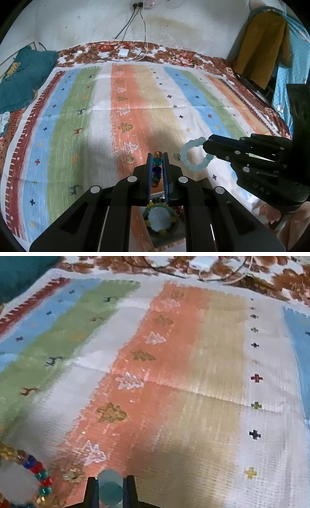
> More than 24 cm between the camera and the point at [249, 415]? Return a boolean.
True
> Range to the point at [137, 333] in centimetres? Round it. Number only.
51
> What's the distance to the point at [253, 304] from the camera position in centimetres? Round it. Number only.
63
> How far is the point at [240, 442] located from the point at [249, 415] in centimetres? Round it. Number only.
5
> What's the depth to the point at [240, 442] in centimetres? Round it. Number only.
32
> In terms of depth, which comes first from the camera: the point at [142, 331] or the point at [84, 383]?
point at [84, 383]
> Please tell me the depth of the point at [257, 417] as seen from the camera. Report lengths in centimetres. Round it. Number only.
35
